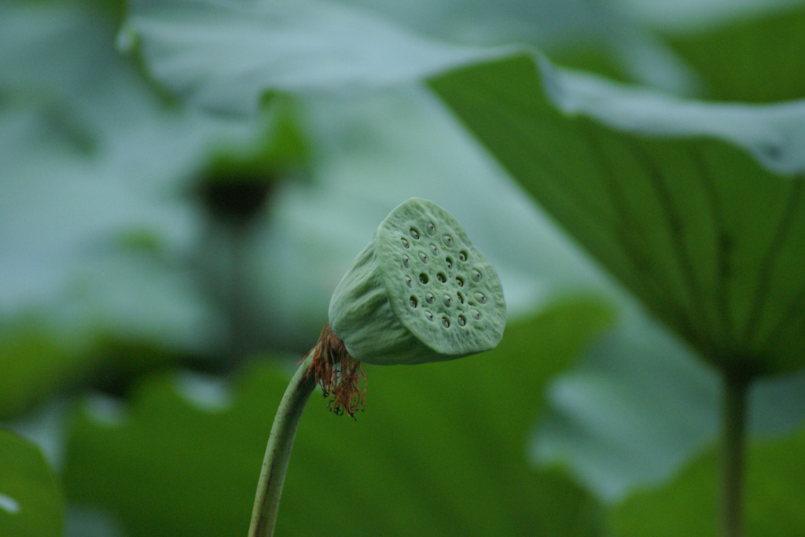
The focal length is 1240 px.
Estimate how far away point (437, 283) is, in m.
0.536
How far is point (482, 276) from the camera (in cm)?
55.8
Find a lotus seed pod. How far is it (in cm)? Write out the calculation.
Position in the image: (417, 292)
Opposite edges: (331, 322), (494, 269)
Apparent size = √((494 - 331)² + (322 - 269)²) = 171 px
Actual size ≈ 7.3 cm
Depth = focal length × actual size / apparent size = 1240 × 7.3 / 171 = 52.9 cm
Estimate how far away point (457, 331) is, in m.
0.524
